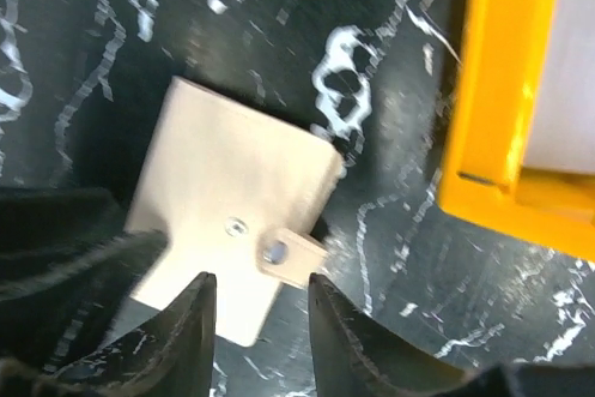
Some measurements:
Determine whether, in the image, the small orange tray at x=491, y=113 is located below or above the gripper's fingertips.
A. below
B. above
B
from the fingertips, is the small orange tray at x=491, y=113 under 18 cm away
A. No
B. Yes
B
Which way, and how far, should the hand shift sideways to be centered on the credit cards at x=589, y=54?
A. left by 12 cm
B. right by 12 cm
B
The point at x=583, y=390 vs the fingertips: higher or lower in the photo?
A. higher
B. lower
B
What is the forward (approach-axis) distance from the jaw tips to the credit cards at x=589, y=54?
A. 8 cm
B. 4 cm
A
